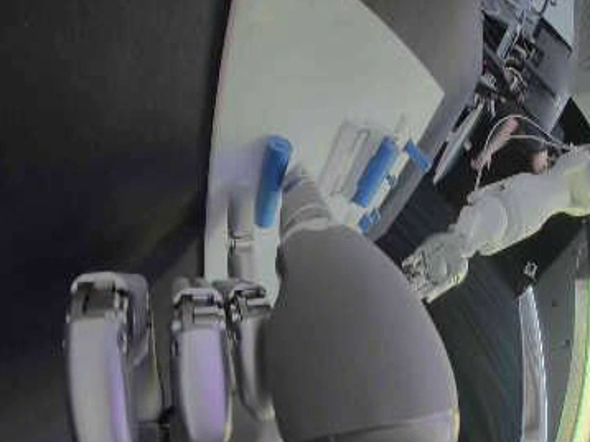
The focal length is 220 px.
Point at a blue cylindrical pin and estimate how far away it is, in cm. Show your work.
Location: (279, 150)
Edges: (259, 224), (282, 137)
Apparent size = sqrt((282 - 259)**2 + (224 - 137)**2) = 90 px
True size ~ 5.3 cm
Distance = focal length * true size / apparent size = 220 * 5.3 / 90 = 13.0 cm
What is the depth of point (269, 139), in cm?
12.3
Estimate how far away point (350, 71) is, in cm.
12.7
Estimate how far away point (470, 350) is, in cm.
112.2
